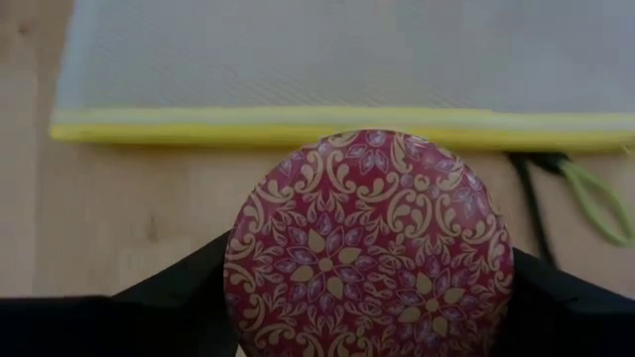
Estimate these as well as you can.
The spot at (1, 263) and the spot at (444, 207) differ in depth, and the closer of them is the spot at (444, 207).
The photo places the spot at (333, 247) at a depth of 7 cm.
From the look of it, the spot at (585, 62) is 18 cm from the camera.
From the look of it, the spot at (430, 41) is 18 cm from the camera.
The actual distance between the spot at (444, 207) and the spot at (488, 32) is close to 17 cm.
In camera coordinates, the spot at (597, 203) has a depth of 16 cm.
